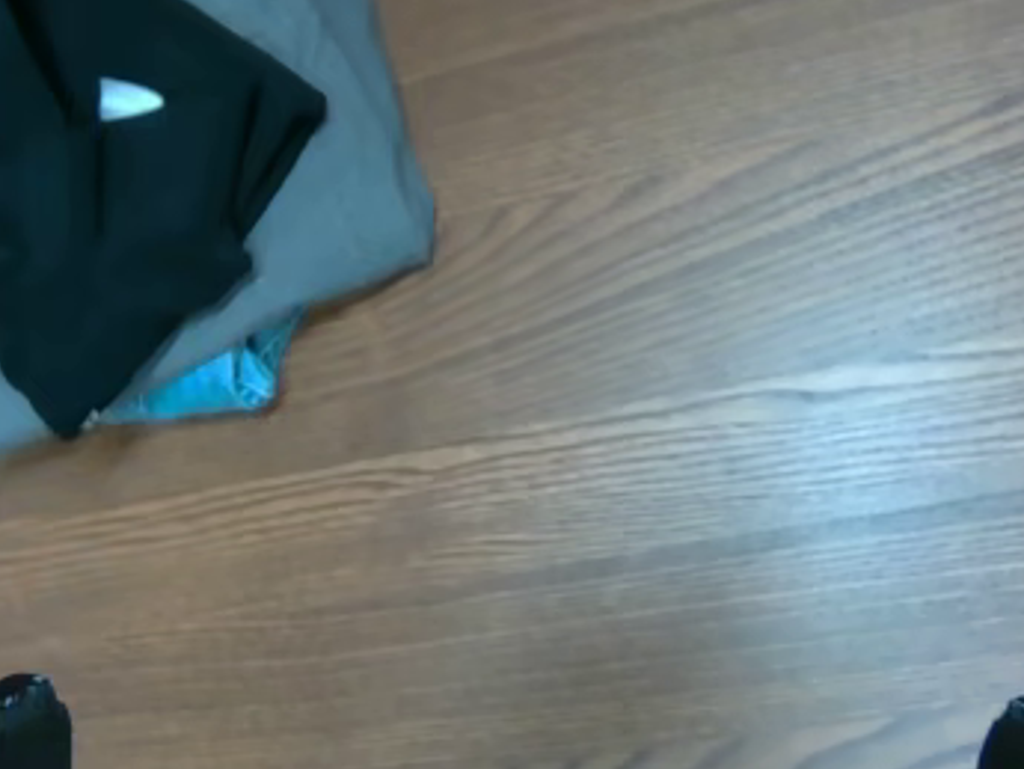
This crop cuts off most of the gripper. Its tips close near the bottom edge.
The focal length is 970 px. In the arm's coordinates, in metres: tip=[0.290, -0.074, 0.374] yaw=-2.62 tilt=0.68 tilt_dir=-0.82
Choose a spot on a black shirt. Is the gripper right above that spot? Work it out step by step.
Black shirt: pixel (57, 185)
Where the gripper would land: (675, 623)
Offset right in the image ≈ -0.281 m
Offset up in the image ≈ 0.201 m
Image right, in the arm's axes = (cos(yaw), sin(yaw)) = (cos(-2.62), sin(-2.62)) = (-0.867, -0.498)
Image up, in the arm's axes = (-sin(yaw), cos(yaw)) = (0.498, -0.867)
Move = offset right · image right + offset up · image up = -0.281 · (-0.867, -0.498) + 0.201 · (0.498, -0.867) = (0.344, -0.034) m
Goal = tip + move = (0.290, -0.074) + (0.344, -0.034) = (0.634, -0.108) m
Length of the move = √(0.344² + (-0.034)²) = 0.346 m
Lined up (within 0.02 m)? 0.346 ≥ 0.02, so no
